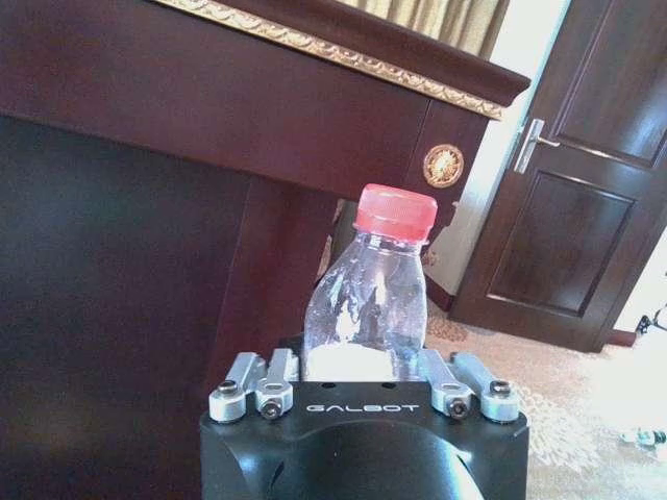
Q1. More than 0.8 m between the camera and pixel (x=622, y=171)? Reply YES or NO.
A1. YES

